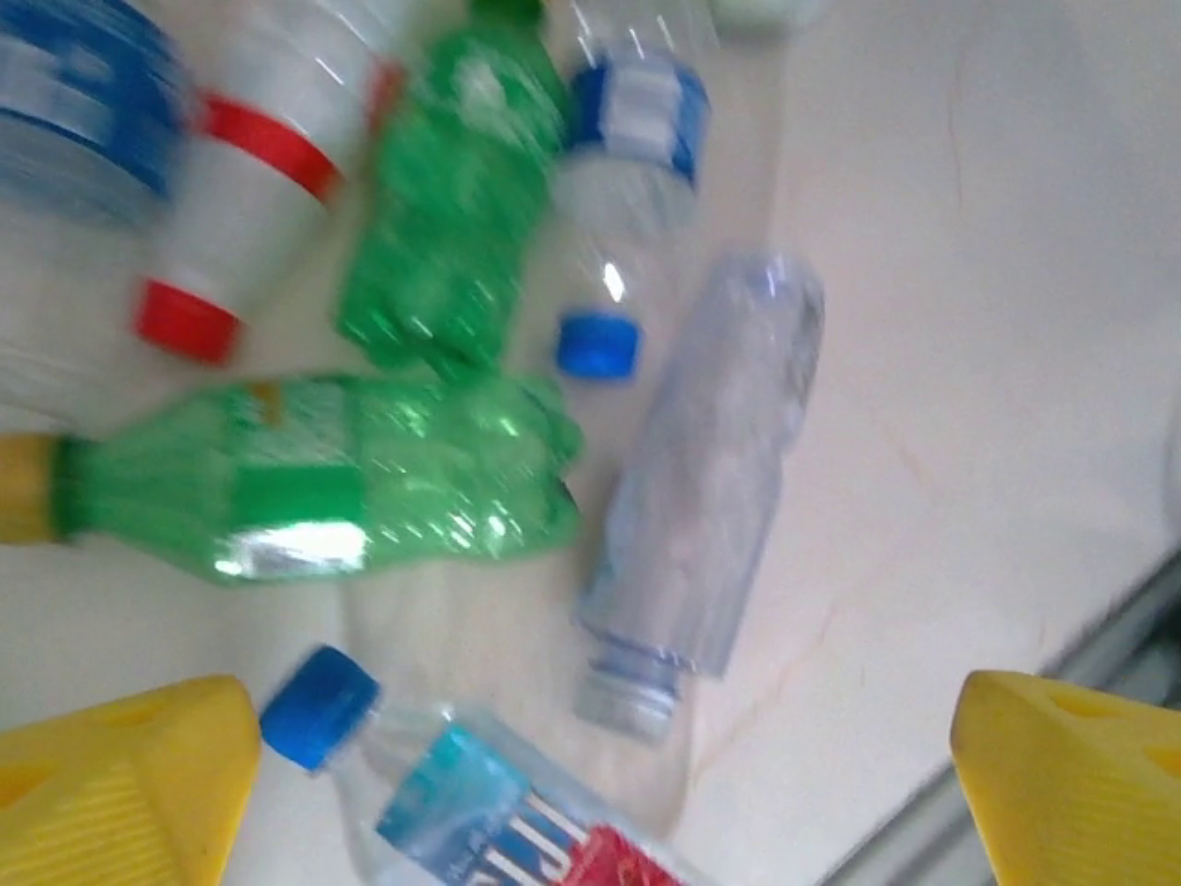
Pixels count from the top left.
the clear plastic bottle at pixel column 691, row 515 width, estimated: 5.3 cm
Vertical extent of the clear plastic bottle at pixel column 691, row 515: 5.3 cm
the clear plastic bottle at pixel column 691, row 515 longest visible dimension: 17.8 cm
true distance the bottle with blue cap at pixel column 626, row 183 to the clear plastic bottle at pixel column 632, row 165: 0.6 cm
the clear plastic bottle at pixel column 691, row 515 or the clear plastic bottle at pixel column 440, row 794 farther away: the clear plastic bottle at pixel column 691, row 515
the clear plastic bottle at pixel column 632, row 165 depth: 25.1 cm
